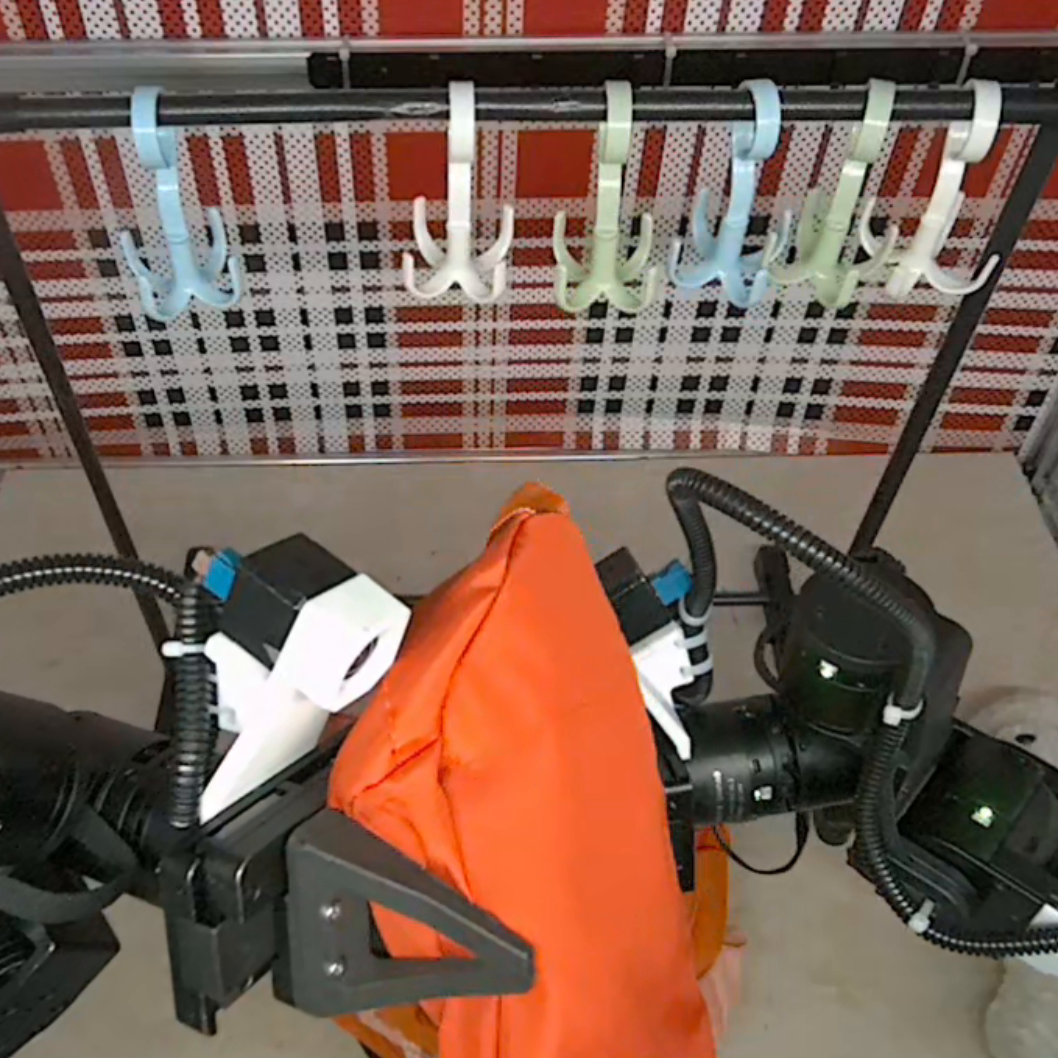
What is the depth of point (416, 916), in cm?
34.2
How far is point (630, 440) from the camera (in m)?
1.28
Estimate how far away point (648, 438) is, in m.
1.28
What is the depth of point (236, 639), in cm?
34.4
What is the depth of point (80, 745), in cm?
38.1
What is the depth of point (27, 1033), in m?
0.42
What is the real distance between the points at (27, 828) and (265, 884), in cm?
8.3
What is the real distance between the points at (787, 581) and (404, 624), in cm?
84.1
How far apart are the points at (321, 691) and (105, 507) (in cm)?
58.5
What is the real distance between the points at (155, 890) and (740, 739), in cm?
27.4
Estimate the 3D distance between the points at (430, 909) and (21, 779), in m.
0.13
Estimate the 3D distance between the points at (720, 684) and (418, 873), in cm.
23.3
